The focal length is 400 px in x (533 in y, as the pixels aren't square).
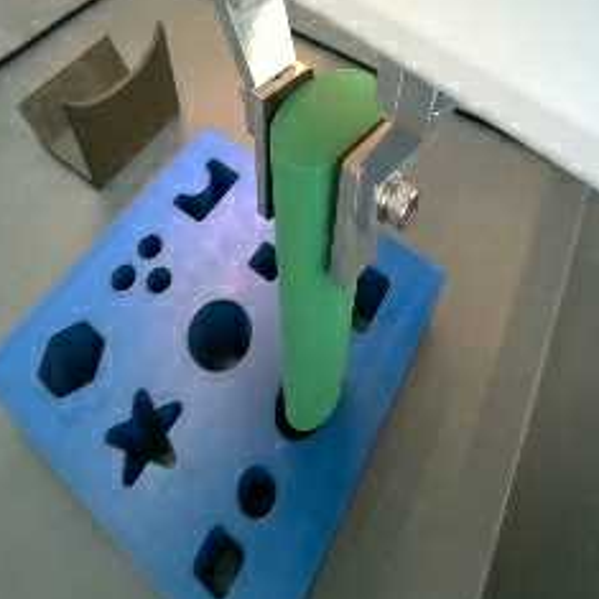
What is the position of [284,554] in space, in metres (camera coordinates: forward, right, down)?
(0.207, -0.008, 0.101)

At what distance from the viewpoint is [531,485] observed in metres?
0.26

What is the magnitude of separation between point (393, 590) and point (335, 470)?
0.07m

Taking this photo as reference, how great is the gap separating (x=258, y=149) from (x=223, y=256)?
0.16 m

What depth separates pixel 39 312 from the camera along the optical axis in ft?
0.89

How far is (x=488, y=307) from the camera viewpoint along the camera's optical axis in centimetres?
33.9

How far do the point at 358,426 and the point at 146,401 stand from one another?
135 millimetres

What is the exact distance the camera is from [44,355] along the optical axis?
258 millimetres

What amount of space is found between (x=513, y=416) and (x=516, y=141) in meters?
0.25

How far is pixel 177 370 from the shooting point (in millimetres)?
253

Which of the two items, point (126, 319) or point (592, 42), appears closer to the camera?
point (592, 42)

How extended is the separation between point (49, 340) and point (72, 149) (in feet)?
0.72

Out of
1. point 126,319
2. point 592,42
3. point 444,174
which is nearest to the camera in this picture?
point 592,42

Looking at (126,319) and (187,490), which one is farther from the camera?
(126,319)

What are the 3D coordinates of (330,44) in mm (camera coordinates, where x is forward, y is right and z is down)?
(502, 38, -239)

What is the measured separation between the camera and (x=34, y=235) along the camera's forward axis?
369 millimetres

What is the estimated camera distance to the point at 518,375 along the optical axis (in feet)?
1.02

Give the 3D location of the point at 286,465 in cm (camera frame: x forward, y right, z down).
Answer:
(22.9, -0.7, 7.2)

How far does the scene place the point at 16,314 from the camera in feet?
1.08

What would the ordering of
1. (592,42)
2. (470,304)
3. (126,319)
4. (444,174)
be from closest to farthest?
(592,42), (126,319), (470,304), (444,174)

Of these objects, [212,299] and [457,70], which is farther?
[212,299]

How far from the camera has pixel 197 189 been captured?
1.067 ft

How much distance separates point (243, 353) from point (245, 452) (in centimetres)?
8.7
